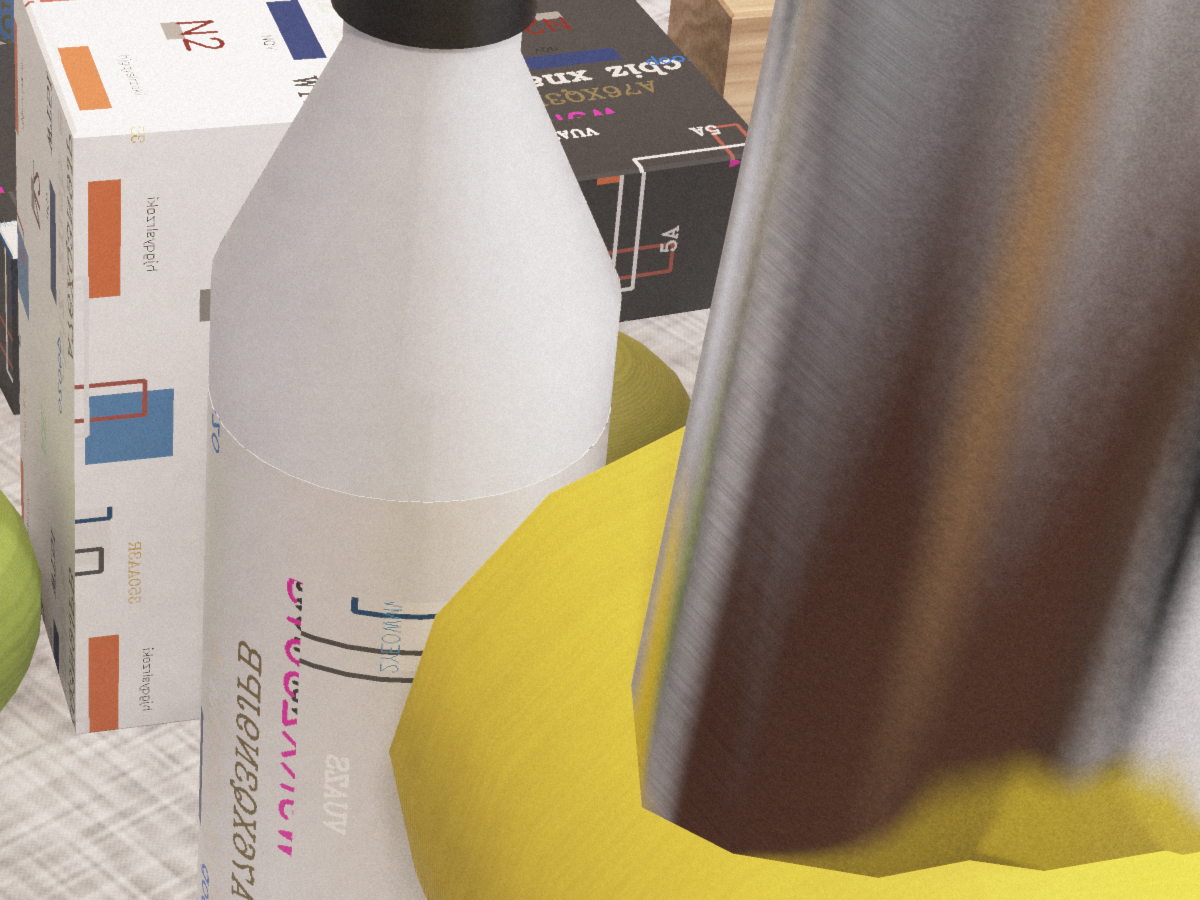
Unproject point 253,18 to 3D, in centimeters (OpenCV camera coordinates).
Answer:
(-6.1, -7.6, 61.1)

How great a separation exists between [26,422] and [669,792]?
286mm

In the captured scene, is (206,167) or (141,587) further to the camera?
(141,587)

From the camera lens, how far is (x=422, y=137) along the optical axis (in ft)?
1.613

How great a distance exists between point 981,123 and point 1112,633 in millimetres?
60

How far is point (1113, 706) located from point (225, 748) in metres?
0.213

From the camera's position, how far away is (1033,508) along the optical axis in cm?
36.0

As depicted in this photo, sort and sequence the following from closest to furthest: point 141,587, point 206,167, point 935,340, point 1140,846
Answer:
point 935,340 < point 1140,846 < point 206,167 < point 141,587

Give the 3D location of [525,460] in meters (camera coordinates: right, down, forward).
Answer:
(-0.011, 0.002, 0.511)

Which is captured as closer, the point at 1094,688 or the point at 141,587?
the point at 1094,688

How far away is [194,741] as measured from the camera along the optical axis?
25.33 inches

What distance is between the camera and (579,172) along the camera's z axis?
0.754 metres

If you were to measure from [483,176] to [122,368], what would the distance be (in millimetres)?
126

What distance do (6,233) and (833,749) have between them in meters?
0.370

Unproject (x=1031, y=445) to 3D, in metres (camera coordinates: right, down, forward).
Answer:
(0.045, 0.000, 0.356)

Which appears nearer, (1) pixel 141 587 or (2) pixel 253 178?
(2) pixel 253 178

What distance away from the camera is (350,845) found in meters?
0.545

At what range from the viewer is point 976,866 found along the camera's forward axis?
15.12 inches

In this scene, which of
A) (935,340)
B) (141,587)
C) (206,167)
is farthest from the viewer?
(141,587)

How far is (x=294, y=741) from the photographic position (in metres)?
0.538

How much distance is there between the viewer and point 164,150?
57.8 cm

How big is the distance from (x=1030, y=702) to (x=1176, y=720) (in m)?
0.018

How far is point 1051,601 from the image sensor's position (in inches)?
14.40
